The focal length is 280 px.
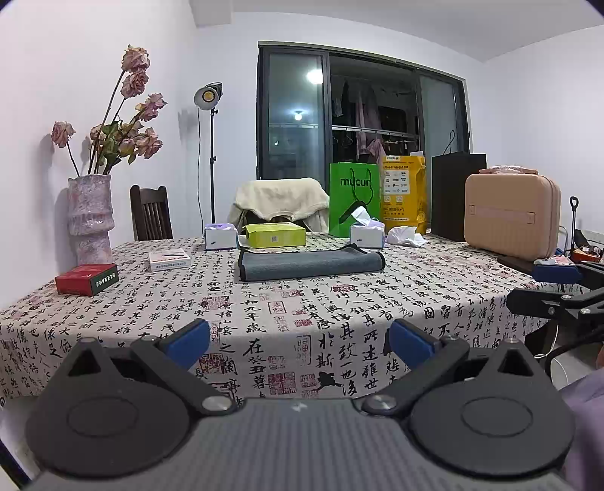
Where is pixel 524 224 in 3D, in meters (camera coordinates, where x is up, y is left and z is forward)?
(0.069, -0.587, 0.562)

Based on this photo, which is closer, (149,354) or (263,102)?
(149,354)

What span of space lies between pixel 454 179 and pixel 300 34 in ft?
7.303

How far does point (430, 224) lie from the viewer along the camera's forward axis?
1180mm

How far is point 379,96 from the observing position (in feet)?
11.652

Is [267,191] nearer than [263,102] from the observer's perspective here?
Yes

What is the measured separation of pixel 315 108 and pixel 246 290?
2375 millimetres

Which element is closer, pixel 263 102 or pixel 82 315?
pixel 82 315

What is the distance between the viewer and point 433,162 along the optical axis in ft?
3.447

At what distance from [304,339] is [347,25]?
3026mm

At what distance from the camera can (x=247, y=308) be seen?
1.306 feet

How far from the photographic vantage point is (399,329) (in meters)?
0.126

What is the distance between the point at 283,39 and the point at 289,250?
234.8 centimetres

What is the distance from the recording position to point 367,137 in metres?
3.430

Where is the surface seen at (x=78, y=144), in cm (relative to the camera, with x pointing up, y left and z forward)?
(31.2, 64.6, 58.9)

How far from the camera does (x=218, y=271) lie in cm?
58.2

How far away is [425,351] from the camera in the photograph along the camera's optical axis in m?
0.101

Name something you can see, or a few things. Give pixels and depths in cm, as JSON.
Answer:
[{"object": "green box", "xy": [274, 235], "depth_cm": 83.2}, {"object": "table", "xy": [151, 302], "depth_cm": 40.2}, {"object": "towel", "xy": [310, 264], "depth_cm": 54.2}, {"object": "vase", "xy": [91, 217], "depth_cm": 55.2}]
